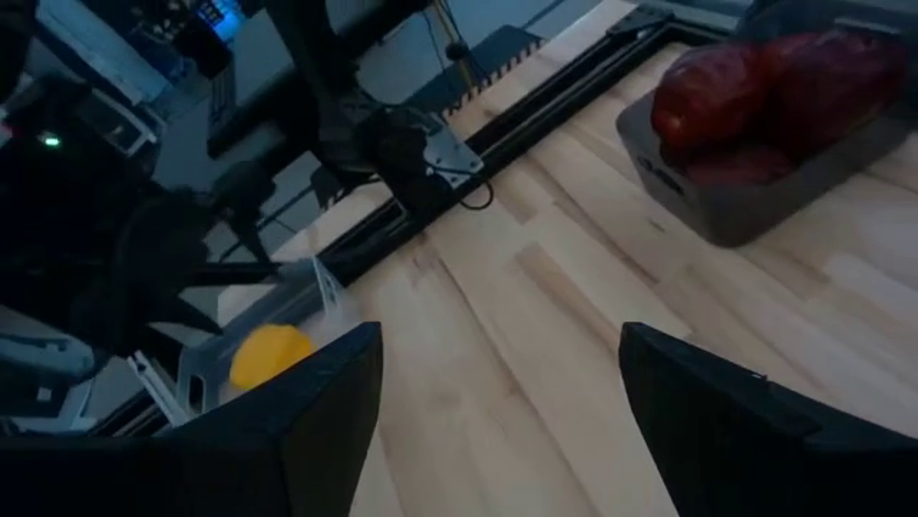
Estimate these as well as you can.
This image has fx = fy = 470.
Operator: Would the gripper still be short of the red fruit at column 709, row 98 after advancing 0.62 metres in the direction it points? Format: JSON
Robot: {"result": false}
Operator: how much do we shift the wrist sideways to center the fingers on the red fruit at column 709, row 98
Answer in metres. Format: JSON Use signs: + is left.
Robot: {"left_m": -0.165}
